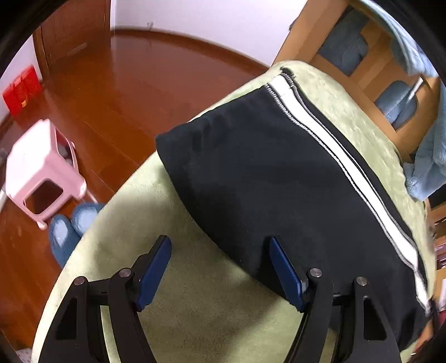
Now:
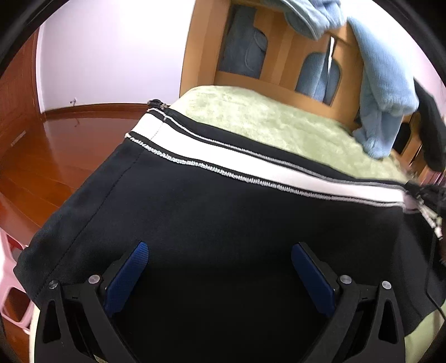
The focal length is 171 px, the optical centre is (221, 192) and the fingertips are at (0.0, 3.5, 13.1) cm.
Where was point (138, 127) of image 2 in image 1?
[273, 82]
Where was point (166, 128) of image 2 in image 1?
[290, 93]
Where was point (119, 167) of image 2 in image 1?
[258, 104]
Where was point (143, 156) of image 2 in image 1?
[273, 106]
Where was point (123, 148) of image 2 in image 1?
[261, 92]
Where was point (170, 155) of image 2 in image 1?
[291, 114]
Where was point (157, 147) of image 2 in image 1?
[284, 104]
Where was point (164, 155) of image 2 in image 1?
[286, 112]
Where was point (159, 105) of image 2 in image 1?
[290, 74]
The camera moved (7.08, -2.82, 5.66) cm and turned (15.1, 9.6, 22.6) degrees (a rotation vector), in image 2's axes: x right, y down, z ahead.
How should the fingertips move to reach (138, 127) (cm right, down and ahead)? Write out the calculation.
Match in image 1: (273, 82)
Lens distortion: too large to triangulate
Estimated depth ~ 15.6 cm
Right of the camera ~ -8.8 cm
Down from the camera ~ -6.9 cm
Offset = (right, down, depth) - fingertips = (-8.8, -6.9, 15.6) - (0.0, 3.5, 13.1) = (-8.8, -10.4, 2.5) cm
Would closing now pinch that exact spot? no
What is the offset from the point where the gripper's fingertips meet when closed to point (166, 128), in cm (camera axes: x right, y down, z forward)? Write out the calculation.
Match in image 1: (290, 93)
Lens distortion: too large to triangulate
Estimated depth ~ 17.3 cm
Right of the camera ~ -6.1 cm
Down from the camera ~ -7.1 cm
Offset = (right, down, depth) - fingertips = (-6.1, -7.1, 17.3) - (0.0, 3.5, 13.1) = (-6.1, -10.6, 4.2) cm
Would closing now pinch that exact spot? no
